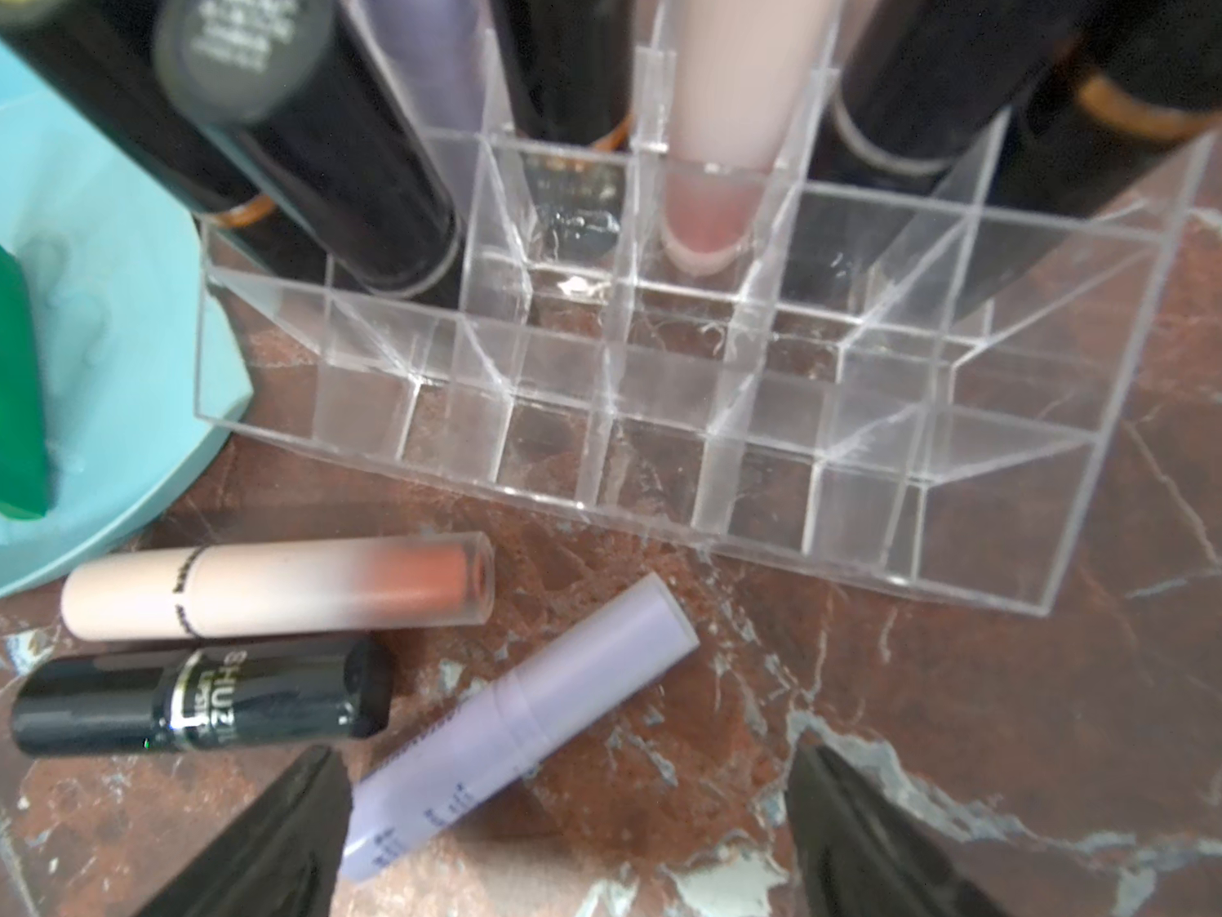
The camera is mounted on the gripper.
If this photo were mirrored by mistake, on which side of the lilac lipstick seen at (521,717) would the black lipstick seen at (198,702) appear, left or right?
right
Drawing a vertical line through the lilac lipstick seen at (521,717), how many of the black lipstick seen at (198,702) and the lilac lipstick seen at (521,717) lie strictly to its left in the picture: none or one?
one
